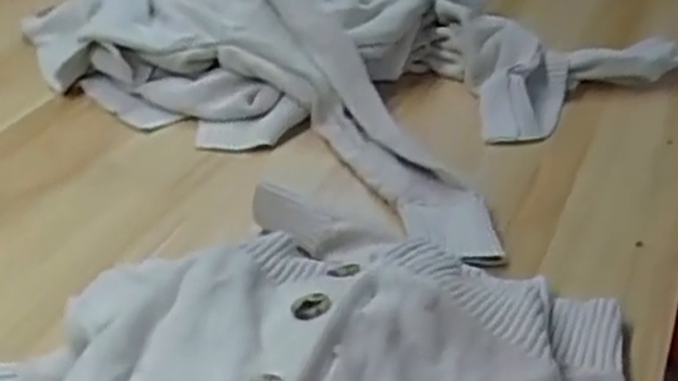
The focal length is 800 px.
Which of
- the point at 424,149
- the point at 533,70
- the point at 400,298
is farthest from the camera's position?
the point at 533,70

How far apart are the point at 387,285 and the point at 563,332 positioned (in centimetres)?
14.3

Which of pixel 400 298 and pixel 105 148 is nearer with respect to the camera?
pixel 400 298

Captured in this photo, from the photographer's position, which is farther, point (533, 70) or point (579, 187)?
point (533, 70)

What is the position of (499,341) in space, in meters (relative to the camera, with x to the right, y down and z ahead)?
(0.109, 0.102, 0.545)

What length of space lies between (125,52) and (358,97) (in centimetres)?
26.4

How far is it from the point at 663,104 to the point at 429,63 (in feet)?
0.870

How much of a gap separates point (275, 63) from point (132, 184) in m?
0.202

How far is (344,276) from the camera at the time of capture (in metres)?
0.586

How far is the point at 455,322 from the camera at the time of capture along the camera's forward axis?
0.548m

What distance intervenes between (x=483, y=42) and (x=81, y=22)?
0.496 metres

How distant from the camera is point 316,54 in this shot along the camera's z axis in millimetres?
860

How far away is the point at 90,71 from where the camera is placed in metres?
0.907

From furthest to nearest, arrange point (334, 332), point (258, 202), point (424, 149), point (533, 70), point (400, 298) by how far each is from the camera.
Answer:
point (533, 70) > point (424, 149) > point (258, 202) > point (400, 298) > point (334, 332)

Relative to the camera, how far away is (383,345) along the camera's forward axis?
0.510 meters

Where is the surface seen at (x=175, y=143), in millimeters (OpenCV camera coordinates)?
(-171, -50, 841)

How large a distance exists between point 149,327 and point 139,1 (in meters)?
0.537

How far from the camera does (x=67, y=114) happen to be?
0.861 m

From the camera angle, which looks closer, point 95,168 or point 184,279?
point 184,279

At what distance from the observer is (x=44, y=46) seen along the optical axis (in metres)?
1.057

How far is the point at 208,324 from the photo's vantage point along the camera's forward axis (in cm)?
50.3

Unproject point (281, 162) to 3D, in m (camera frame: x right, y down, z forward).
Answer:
(-0.055, -0.027, 0.771)

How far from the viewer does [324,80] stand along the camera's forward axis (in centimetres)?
83.6
